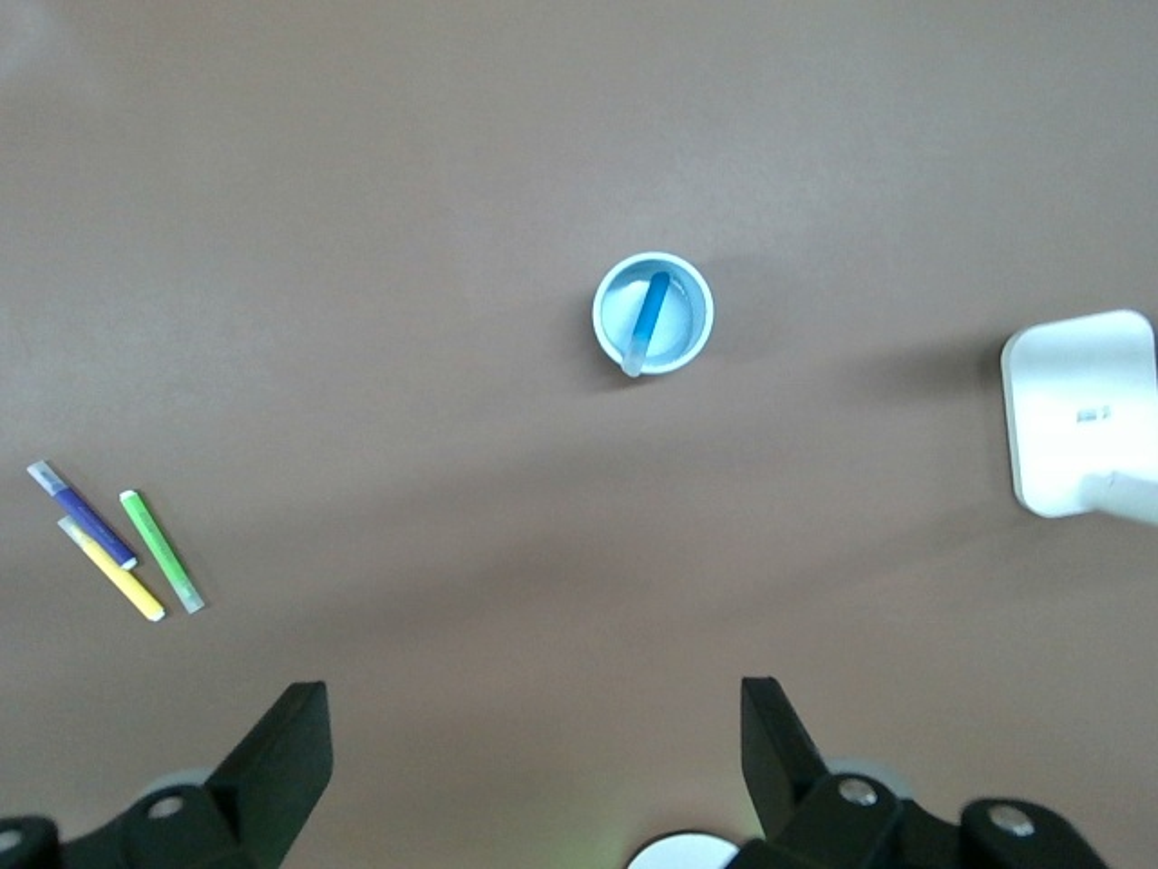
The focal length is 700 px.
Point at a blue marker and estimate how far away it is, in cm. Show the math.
Location: (66, 496)
Endpoints: (32, 463), (134, 565)
Span in pixels = √((134 - 32)² + (565 - 463)²) = 144 px
Actual span ≈ 13.6 cm
Depth = focal length × actual span / span in pixels = 700 × 13.6 / 144 = 66.1 cm
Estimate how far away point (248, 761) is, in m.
0.116
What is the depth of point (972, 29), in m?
0.570
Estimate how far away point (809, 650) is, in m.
0.660
